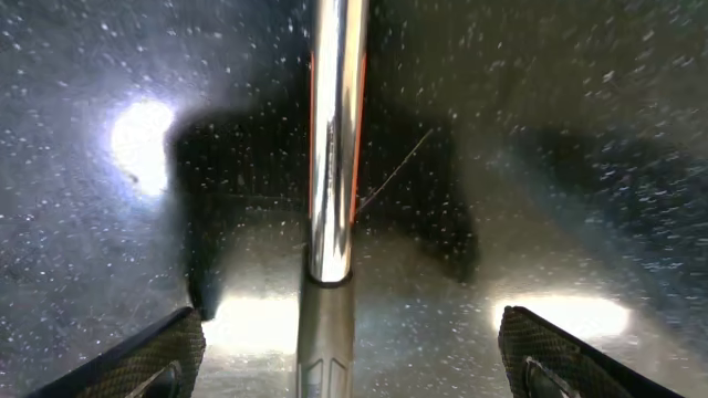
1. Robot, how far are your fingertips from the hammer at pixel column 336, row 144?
4.8 cm
